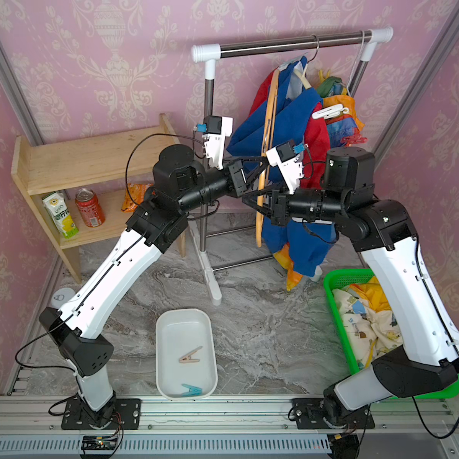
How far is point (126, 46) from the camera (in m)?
0.78
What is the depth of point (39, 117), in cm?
93.8
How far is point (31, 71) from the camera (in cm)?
83.6
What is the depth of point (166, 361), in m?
0.84
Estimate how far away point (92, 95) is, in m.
0.88
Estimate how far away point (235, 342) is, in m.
0.88
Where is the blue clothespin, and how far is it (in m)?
(192, 391), 0.787 m
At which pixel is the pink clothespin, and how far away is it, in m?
(186, 358), 0.836 m
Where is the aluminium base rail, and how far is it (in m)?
(206, 427), 0.749 m
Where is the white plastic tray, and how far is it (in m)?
(186, 352), 0.852 m
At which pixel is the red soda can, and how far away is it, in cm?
(89, 206), 81.9 cm
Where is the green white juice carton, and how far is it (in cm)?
(56, 203), 77.2 cm
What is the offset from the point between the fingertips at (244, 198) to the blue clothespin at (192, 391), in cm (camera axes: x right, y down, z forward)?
-10.9, 50.8, 18.8
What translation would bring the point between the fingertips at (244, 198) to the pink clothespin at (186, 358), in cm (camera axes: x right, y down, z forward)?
-12.6, 43.7, 23.7
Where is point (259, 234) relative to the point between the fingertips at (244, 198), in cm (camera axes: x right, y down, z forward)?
4.0, 7.5, 3.0
